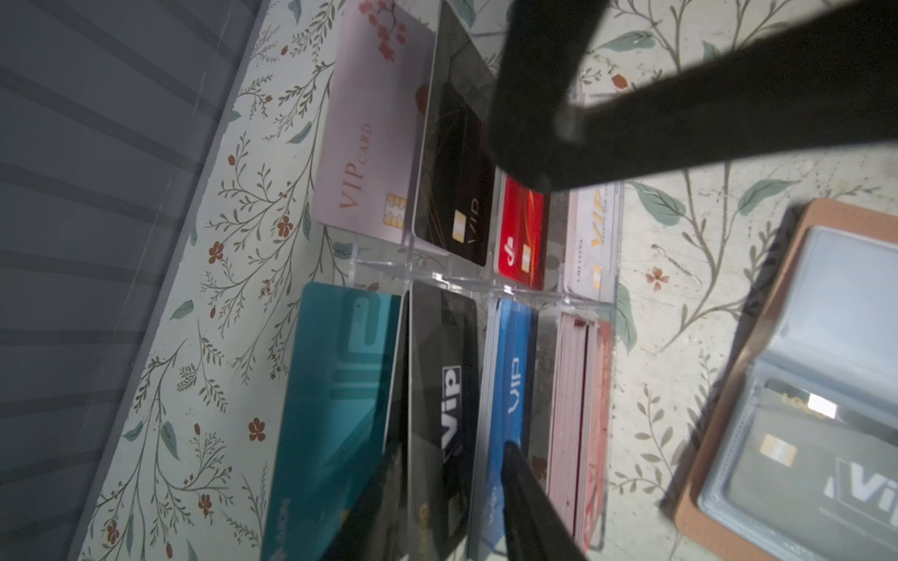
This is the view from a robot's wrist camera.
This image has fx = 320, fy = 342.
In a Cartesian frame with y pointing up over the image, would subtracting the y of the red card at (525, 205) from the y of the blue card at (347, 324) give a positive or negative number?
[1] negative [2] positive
1
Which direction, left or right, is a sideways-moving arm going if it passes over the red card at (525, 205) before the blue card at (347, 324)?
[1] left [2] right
1
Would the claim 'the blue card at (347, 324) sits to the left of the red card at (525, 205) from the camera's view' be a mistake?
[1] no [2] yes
1
